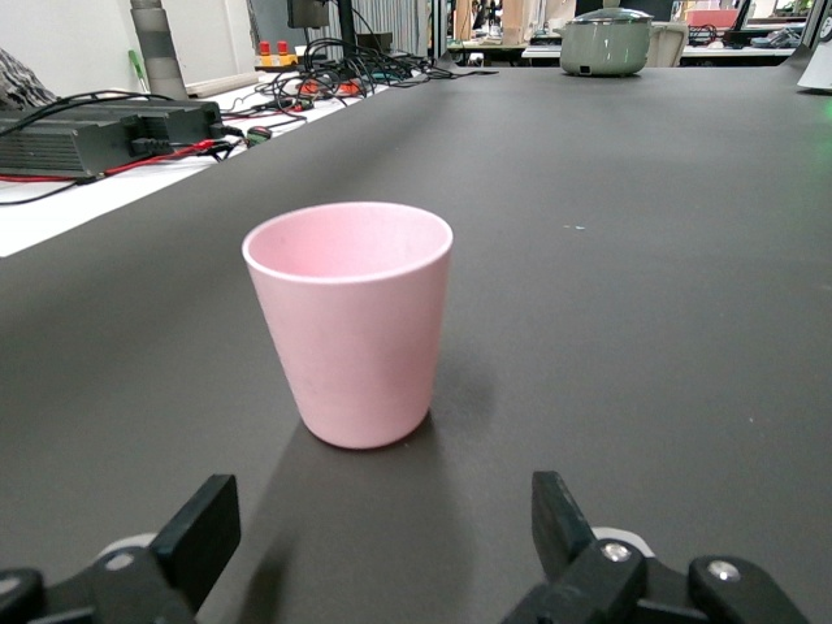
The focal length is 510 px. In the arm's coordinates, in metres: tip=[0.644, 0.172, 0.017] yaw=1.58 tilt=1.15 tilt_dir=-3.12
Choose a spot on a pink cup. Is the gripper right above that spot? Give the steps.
Pink cup: at (333, 337)
Where the gripper would land: (391, 531)
Error right in the image ≈ -0.016 m
Error up in the image ≈ 0.029 m
Image right, in the arm's axes = (cos(yaw), sin(yaw)) = (cos(1.58), sin(1.58)) = (-0.009, 1.000)
Image up, in the arm's axes = (-sin(yaw), cos(yaw)) = (-1.000, -0.009)
Move = error right * image right + error up * image up = -0.016 * (-0.009, 1.000) + 0.029 * (-1.000, -0.009) = (-0.029, -0.016) m
Goal = tip + move = (0.644, 0.172) + (-0.029, -0.016) = (0.615, 0.156) m
Length of the move = sqrt((-0.029)^2 + (-0.016)^2) = 0.033 m
Lined up (within 0.02 m)? 0.033 >= 0.02, so no
